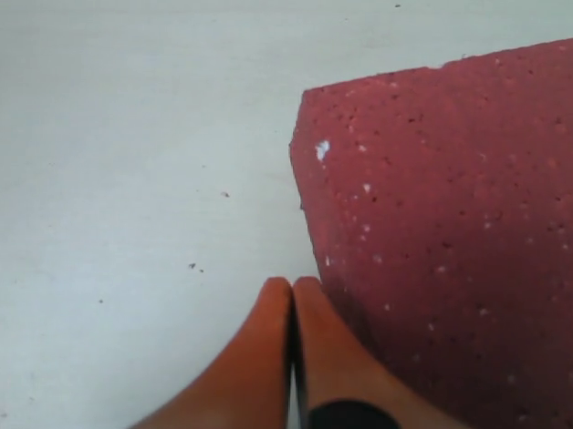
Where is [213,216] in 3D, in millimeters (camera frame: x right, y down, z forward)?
(-27, 1, 165)

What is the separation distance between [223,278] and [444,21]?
14.3cm

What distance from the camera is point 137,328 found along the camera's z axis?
154 mm

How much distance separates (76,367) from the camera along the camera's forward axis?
150mm

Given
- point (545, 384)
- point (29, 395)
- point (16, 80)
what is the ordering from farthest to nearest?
point (16, 80) > point (29, 395) > point (545, 384)

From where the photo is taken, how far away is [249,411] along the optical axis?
64 millimetres

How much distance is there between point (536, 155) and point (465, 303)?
0.04m

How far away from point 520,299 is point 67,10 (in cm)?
19.2

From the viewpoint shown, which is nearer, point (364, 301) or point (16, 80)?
point (364, 301)

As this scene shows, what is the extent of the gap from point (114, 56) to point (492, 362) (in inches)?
6.58

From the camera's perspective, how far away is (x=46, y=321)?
153 mm

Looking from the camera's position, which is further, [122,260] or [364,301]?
[122,260]

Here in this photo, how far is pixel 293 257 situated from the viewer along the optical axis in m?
0.16

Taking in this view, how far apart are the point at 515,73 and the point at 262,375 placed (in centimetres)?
10.3

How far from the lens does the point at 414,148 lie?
114 millimetres

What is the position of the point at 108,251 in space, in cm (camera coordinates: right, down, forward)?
(-6.3, 1.3, 16.0)

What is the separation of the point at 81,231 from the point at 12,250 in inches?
0.92

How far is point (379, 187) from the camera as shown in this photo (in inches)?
4.37

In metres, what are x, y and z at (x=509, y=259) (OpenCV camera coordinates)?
(0.052, 0.010, 0.107)

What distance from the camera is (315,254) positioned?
0.509 ft

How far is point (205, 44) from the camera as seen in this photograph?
18.2 cm

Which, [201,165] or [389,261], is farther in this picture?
[201,165]

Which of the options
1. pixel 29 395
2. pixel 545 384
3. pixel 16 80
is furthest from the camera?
pixel 16 80
